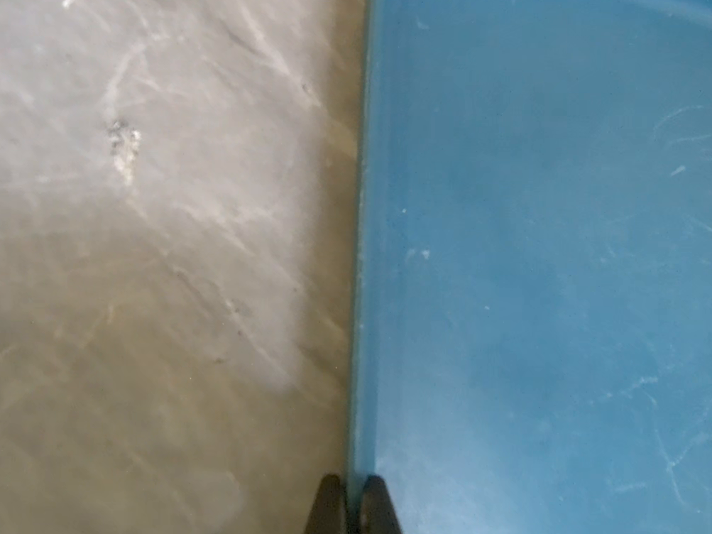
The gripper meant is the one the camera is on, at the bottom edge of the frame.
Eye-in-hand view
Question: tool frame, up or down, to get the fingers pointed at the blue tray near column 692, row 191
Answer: up

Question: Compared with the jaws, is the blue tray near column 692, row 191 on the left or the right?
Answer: right

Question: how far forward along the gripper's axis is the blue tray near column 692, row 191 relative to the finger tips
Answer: 6.4 centimetres

